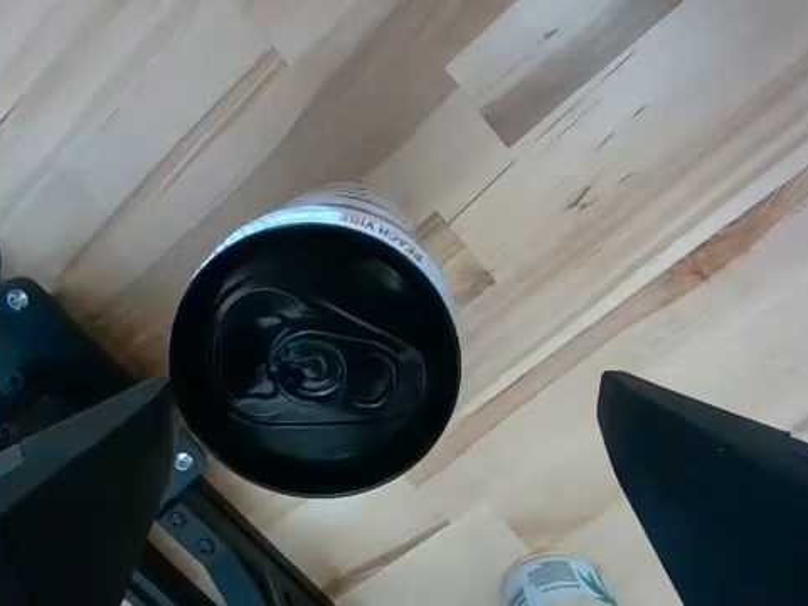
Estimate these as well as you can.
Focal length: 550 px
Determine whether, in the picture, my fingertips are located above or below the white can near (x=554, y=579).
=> Above.
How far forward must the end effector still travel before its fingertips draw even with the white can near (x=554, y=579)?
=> 0.113 m.
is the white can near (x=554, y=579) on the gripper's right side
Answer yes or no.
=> Yes.
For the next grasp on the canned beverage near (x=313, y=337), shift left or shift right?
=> Left.
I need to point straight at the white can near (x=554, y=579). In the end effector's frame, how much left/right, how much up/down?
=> Right: 0.098 m, down: 0.166 m.
